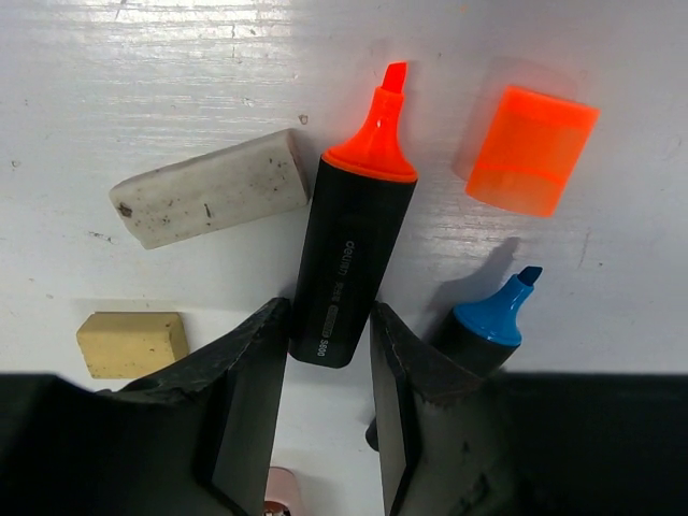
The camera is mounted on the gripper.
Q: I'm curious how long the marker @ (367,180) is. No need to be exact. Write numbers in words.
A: ten centimetres
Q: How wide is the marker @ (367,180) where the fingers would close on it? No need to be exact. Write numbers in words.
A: three centimetres
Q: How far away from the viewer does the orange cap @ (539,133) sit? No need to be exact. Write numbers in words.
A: eleven centimetres
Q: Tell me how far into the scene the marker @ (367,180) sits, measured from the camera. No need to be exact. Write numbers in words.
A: eleven centimetres
